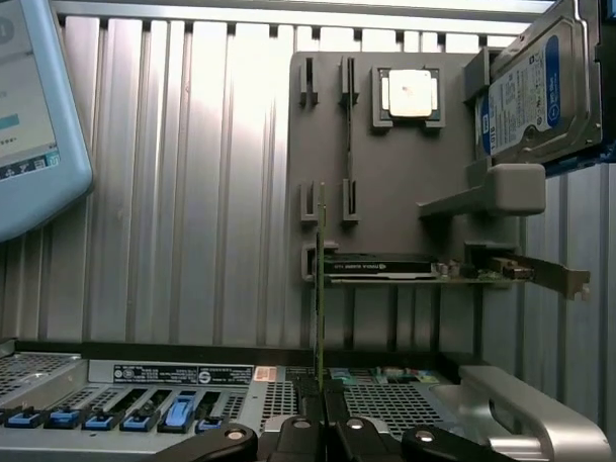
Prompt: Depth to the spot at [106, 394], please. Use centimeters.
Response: 30.6

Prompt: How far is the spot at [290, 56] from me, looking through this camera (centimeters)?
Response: 37.6

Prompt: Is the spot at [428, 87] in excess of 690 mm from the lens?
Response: No.

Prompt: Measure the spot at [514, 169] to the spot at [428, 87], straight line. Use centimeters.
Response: 15.9

